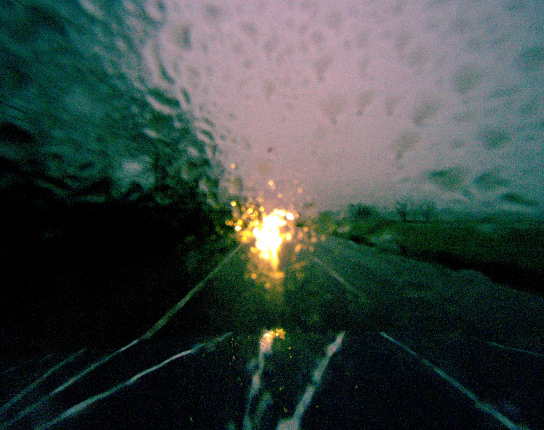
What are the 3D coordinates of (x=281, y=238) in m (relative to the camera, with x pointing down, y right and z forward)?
(1.85, 0.72, 17.17)

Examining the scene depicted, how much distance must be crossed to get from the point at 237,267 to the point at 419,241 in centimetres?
2569

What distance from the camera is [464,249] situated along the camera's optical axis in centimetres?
2055

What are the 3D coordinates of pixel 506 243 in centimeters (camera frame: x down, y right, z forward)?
(314, 2561, 2455)

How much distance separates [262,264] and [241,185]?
190 feet

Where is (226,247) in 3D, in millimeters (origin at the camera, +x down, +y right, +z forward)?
(2082, -2972, 14159)

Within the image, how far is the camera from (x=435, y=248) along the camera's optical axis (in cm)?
2110

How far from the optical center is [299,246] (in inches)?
480

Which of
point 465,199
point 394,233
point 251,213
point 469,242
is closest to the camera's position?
point 465,199

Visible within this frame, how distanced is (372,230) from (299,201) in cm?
4639

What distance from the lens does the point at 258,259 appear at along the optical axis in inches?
344

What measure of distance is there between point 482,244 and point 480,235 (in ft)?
55.6

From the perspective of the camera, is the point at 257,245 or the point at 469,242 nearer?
the point at 257,245

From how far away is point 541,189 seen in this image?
165 cm

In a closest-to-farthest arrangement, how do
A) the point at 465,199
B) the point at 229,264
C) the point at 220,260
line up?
the point at 465,199 → the point at 229,264 → the point at 220,260

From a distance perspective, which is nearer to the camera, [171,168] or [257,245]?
[257,245]

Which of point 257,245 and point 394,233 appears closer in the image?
point 257,245

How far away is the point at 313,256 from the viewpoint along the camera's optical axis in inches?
354

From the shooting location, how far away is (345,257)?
9194mm

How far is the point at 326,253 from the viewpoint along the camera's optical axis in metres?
10.0

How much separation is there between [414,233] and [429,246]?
58.9 feet

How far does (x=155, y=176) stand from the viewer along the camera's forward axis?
2094 centimetres

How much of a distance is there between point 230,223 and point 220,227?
295 inches
